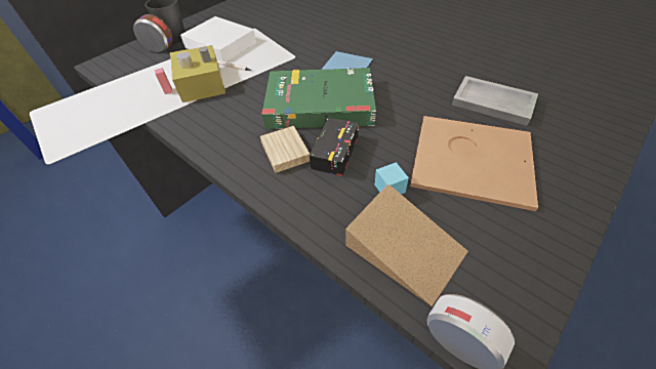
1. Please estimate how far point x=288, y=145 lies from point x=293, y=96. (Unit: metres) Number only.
0.121
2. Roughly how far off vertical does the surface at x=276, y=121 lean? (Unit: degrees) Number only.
0
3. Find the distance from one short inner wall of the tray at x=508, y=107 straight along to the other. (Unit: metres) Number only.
0.126
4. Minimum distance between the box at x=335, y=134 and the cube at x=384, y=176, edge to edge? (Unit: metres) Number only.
0.057
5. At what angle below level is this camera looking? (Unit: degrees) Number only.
50
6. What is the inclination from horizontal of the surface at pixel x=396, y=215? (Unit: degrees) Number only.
18
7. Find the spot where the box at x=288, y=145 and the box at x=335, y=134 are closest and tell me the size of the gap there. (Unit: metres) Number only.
0.007
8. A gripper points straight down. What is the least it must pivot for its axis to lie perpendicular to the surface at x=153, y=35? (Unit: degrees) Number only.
90
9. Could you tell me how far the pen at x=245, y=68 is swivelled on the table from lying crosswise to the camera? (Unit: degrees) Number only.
24
